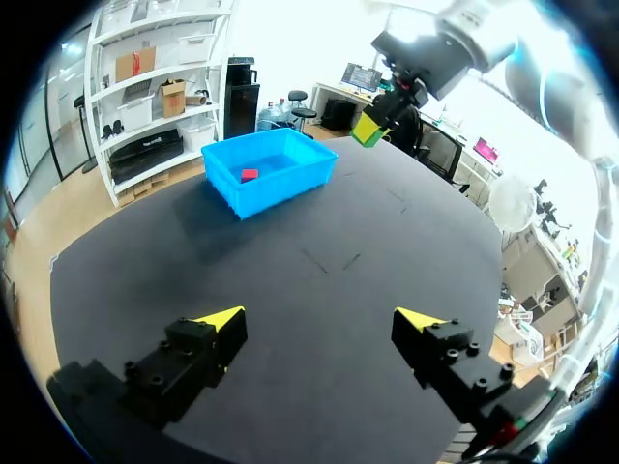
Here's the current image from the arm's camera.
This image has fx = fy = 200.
What depth does the camera see pixel (341, 182) at in centimeters? -> 45.8 cm
how much farther is pixel (162, 190) compared to pixel (145, 234)
I need it in centimeters. -> 7.2 cm
Does pixel (466, 153) sit beyond the 90 cm mark from the camera? -> yes
